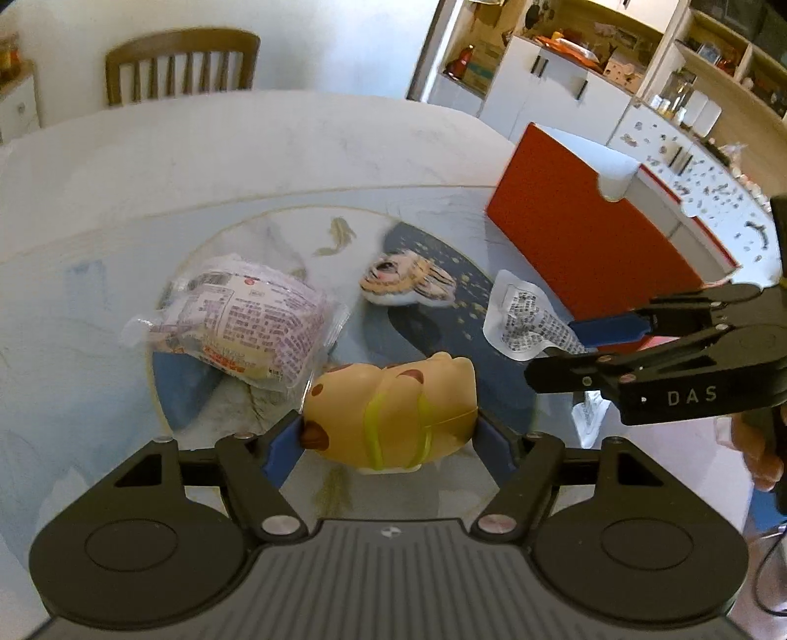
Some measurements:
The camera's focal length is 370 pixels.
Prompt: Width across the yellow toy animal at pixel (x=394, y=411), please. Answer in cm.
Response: 4.1 cm.

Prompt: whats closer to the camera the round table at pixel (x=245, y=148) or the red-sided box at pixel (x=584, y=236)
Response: The red-sided box.

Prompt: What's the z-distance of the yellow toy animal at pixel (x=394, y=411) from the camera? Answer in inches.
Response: 5.1 in.

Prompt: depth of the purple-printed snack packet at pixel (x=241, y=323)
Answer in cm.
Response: 14.8 cm.

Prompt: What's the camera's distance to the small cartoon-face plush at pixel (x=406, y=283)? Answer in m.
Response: 0.216 m.

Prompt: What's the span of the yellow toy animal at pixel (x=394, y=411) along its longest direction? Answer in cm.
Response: 6.7 cm.

